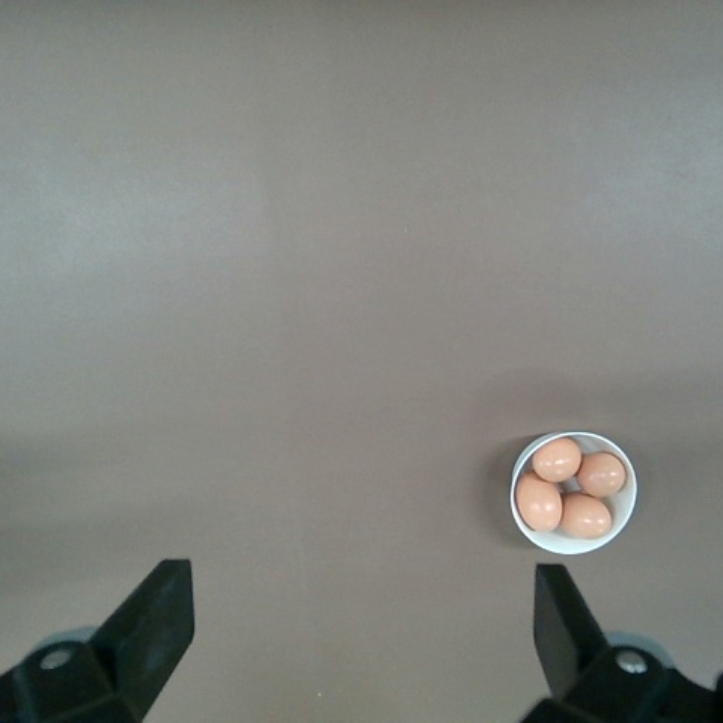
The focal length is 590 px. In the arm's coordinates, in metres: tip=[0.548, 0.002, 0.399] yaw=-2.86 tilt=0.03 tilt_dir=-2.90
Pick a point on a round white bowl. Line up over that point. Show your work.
Round white bowl: pixel (576, 437)
Where the gripper would land: (378, 377)
Error right in the image ≈ 0.187 m
Error up in the image ≈ -0.059 m
Image right, in the arm's axes = (cos(yaw), sin(yaw)) = (cos(-2.86), sin(-2.86)) = (-0.961, -0.278)
Image up, in the arm's axes = (-sin(yaw), cos(yaw)) = (0.278, -0.961)
Move = error right × image right + error up × image up = 0.187 × (-0.961, -0.278) + (-0.059) × (0.278, -0.961) = (-0.196, 0.005) m
Target = tip + move = (0.548, 0.002) + (-0.196, 0.005) = (0.352, 0.007) m
Length of the move = √((-0.196)² + 0.005²) = 0.196 m
Lined up to begin with (within 0.02 m)? 0.196 ≥ 0.02, so no
